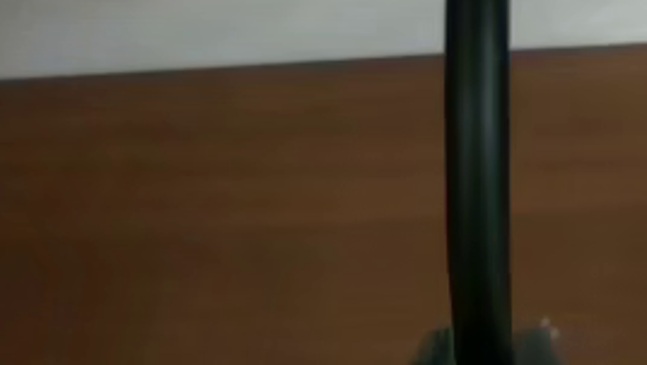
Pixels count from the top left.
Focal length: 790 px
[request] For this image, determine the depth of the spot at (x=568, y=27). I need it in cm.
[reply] about 64.1 centimeters
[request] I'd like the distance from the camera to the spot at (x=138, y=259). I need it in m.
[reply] about 0.662 meters
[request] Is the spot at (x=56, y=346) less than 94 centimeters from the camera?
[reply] yes
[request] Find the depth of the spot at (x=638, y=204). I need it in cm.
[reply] about 58.6 centimeters
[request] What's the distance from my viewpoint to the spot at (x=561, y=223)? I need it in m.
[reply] about 0.594 meters
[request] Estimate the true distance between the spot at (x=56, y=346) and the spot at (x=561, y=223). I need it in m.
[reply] about 0.385 meters
